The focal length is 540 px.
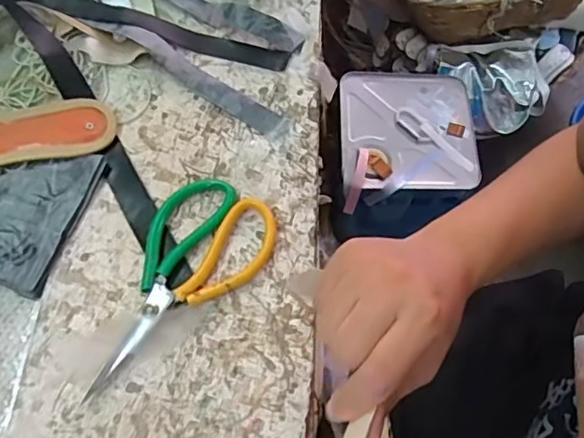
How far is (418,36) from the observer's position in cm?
117.6

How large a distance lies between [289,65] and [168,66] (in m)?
0.122

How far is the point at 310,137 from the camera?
52.6 cm

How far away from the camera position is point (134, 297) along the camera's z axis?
1.584 ft

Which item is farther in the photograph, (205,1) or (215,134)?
(205,1)

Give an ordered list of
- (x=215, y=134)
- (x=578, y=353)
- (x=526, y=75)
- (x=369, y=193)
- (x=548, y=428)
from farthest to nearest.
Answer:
(x=526, y=75)
(x=369, y=193)
(x=215, y=134)
(x=548, y=428)
(x=578, y=353)

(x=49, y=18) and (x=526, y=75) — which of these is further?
(x=526, y=75)

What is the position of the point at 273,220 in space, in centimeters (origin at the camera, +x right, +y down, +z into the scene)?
(-1.4, -0.1, 49.4)

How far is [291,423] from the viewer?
43.1 centimetres

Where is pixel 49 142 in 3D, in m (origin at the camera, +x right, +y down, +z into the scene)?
(-0.218, -0.075, 0.540)

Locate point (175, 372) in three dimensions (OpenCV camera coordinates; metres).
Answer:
(-0.084, 0.115, 0.454)

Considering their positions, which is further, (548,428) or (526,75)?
(526,75)

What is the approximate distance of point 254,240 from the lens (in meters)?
0.491

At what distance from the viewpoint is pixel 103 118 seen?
0.547m

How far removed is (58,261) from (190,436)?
0.606 ft

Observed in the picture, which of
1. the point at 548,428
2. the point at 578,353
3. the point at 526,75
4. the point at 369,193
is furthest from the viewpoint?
the point at 526,75

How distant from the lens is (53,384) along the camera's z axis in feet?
1.520

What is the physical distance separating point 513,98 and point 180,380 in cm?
94.3

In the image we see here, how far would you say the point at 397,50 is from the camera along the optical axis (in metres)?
1.177

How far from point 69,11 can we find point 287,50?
0.740 feet

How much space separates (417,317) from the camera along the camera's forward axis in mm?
269

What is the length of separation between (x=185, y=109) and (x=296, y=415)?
303 mm

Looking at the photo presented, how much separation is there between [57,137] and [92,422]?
25.3 centimetres
